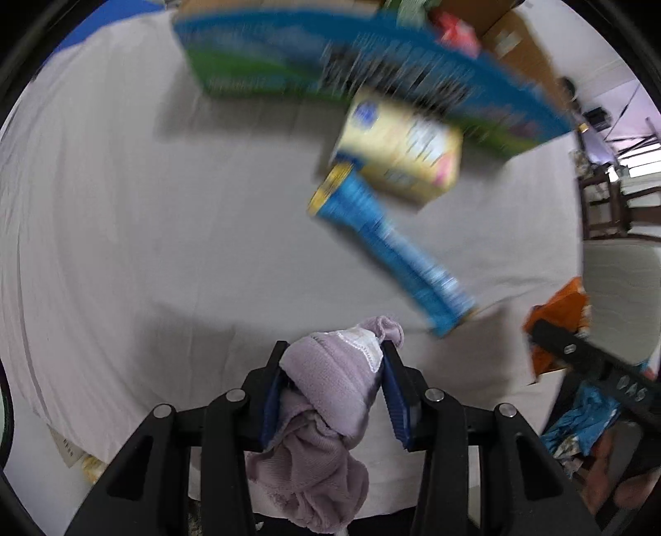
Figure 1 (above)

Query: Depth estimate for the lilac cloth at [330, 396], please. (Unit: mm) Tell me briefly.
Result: Somewhere near 86 mm.
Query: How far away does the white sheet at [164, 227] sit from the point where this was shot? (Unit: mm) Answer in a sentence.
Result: The camera is 195 mm from the white sheet at [164, 227].
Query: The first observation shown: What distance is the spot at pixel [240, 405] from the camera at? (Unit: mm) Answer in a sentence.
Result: It's about 66 mm away.
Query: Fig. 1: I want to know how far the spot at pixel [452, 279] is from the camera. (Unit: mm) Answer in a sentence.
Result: Its depth is about 240 mm.
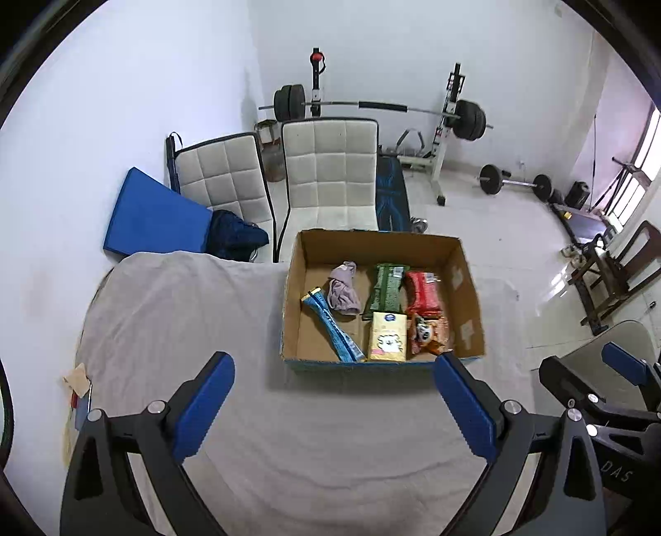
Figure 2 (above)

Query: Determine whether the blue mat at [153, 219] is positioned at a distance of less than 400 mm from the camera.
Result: No.
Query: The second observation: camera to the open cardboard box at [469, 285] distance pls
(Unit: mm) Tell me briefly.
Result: 462 mm or so.
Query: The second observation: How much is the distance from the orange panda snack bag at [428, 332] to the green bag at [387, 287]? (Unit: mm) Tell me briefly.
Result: Around 129 mm.
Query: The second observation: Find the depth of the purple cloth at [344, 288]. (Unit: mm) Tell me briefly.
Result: 511 mm from the camera.
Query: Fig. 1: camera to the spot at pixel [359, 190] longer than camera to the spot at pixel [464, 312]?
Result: No.
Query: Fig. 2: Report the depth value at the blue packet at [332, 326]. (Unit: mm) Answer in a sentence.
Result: The depth is 494 mm.
